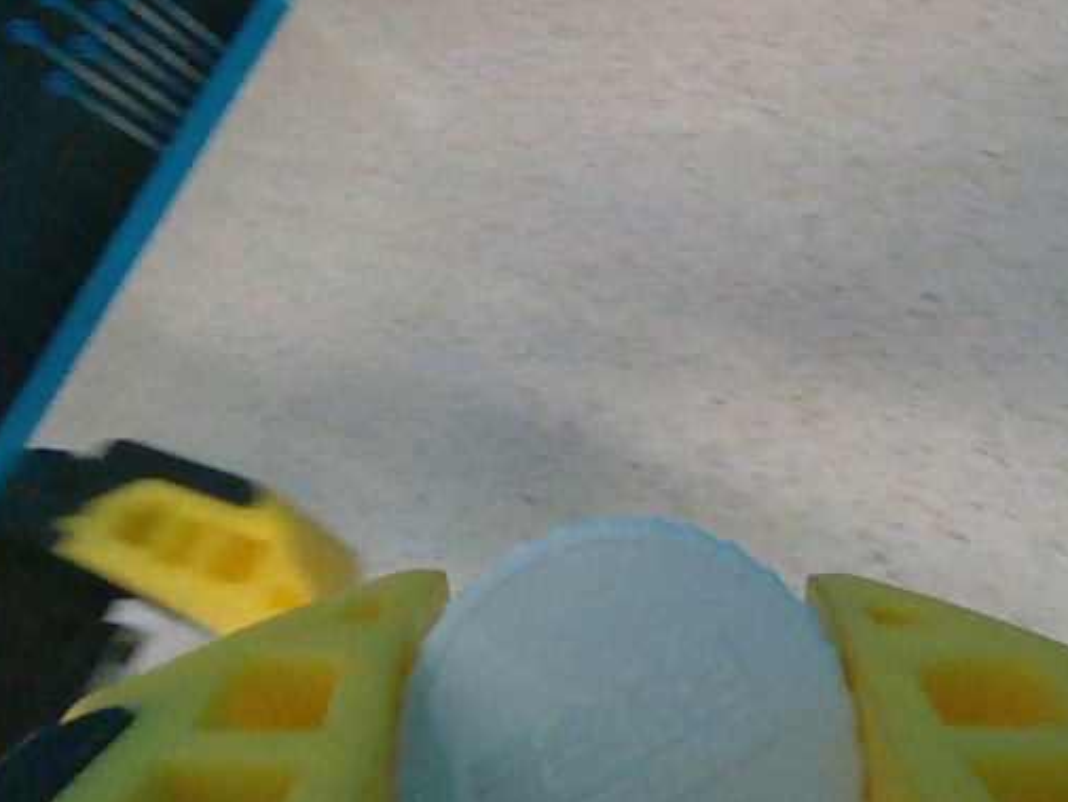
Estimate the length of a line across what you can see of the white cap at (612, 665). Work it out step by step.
True size: about 3.6 cm
Edges: (417, 665), (838, 665)
Apparent size = 838 - 417 = 421 px
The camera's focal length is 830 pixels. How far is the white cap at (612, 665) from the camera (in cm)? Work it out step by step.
Distance = focal length * true size / apparent size = 830 * 3.6 / 421 = 7.1 cm
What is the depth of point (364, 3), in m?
0.665
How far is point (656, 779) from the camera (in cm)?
6.6
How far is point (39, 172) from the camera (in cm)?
66.2
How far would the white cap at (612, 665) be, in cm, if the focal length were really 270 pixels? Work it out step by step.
Distance = focal length * true size / apparent size = 270 * 3.6 / 421 = 2.3 cm
